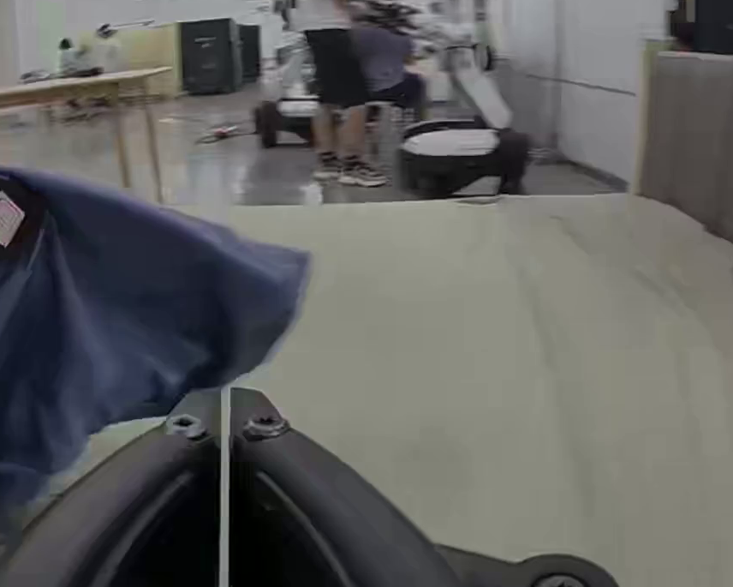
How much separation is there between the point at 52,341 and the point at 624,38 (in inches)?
120.60

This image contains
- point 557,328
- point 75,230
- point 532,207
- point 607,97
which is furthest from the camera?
point 607,97

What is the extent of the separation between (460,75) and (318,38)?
80.9 cm

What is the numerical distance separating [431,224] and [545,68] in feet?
9.481

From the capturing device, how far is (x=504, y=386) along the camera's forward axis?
1.713ft

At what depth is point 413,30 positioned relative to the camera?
213.7 centimetres

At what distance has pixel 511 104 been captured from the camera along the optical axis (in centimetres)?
373.2

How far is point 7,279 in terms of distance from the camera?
18.3 cm

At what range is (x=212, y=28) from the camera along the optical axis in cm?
689.1

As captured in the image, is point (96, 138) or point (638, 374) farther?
point (96, 138)

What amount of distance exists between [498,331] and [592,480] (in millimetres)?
253

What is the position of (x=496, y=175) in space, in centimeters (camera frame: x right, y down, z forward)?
(68.9, -57.5, 244.9)

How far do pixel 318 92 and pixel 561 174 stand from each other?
5.398 feet

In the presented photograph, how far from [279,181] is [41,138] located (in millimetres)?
3891

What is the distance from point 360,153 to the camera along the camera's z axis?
2762 millimetres

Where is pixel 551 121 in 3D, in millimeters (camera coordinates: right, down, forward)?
(1388, -1140, 3253)

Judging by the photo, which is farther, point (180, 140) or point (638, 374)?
point (180, 140)

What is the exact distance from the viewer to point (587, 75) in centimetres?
274.7

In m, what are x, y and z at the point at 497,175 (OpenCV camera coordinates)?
(0.699, -0.575, 2.451)

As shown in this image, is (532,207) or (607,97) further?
(607,97)

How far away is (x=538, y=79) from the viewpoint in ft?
10.816

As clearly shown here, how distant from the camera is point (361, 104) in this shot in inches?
101.96

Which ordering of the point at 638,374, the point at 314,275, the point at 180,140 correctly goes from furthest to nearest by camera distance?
the point at 180,140, the point at 314,275, the point at 638,374
